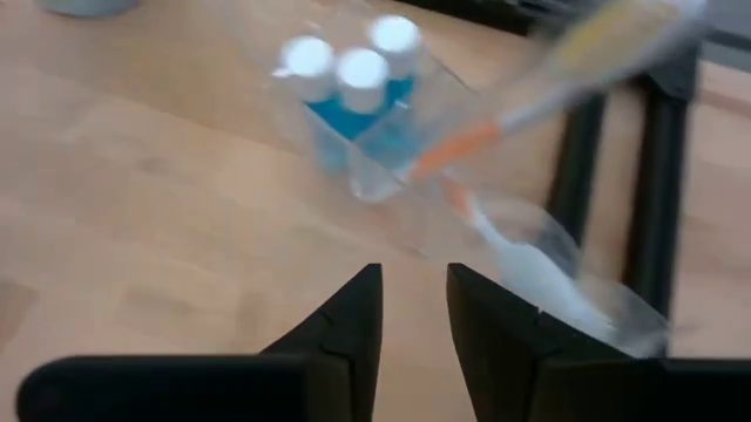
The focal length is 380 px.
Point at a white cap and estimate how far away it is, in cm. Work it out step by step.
Position in the image: (360, 66)
Edges: (355, 111), (366, 50)
Apparent size = √((366 - 355)² + (111 - 50)²) = 62 px
Real size ≈ 2.9 cm
Distance = focal length × real size / apparent size = 380 × 2.9 / 62 = 17.8 cm
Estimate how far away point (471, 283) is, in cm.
8.9
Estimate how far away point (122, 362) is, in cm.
3.4
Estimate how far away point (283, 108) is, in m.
0.280
